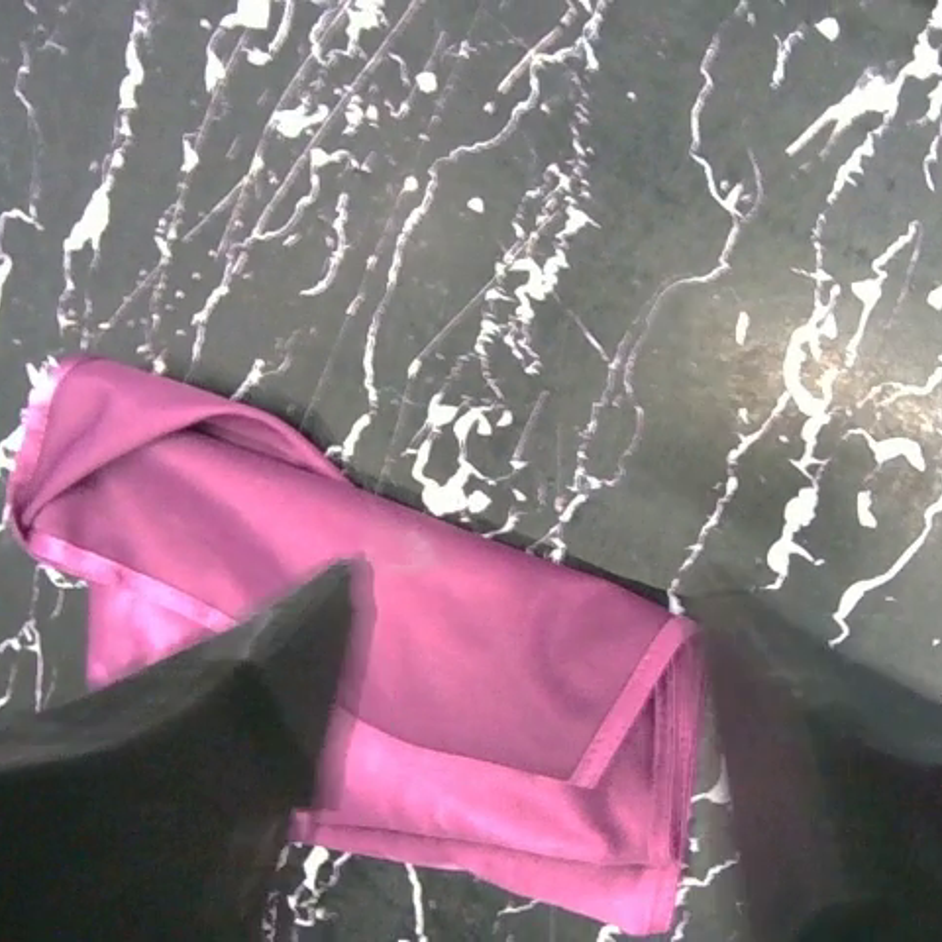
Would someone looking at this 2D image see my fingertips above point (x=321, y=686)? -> Yes.
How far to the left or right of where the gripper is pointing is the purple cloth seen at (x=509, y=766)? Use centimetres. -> Laterally, the purple cloth seen at (x=509, y=766) lies away from the gripper tips by 1 centimetre to the left.
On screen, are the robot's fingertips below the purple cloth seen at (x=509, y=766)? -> No.
